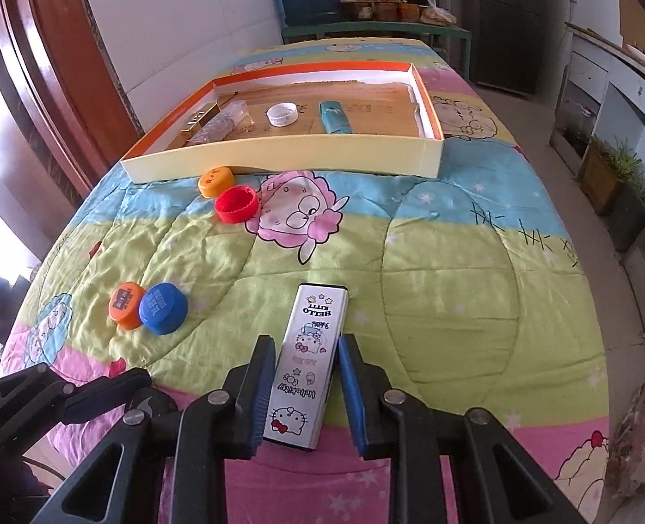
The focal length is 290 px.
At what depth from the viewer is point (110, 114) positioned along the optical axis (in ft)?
0.93

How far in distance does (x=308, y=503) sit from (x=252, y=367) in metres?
0.07

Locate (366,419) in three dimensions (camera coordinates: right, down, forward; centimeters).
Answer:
(1.3, 4.5, 7.2)

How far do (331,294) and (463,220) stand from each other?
0.337 ft

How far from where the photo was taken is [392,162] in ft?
0.62

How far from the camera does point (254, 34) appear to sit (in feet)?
2.23

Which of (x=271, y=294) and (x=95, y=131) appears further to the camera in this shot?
(x=95, y=131)

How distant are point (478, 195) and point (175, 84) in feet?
1.73

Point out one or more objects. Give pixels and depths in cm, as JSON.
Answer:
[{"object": "white Hello Kitty box", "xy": [309, 363], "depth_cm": 11.6}, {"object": "colourful quilt", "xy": [450, 269], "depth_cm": 14.7}, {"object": "white cap", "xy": [282, 114], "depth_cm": 26.1}, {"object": "shallow cardboard tray", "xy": [292, 156], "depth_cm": 20.1}]

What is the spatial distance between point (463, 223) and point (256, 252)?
0.435 feet

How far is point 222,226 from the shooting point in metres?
0.19

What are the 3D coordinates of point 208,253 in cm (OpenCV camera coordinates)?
(-7.3, -0.6, 17.3)

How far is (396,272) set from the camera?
150mm

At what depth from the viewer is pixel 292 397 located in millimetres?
108

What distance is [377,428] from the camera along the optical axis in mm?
69

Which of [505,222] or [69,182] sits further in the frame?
[69,182]

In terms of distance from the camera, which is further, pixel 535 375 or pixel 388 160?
pixel 388 160

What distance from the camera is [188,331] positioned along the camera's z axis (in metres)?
0.14
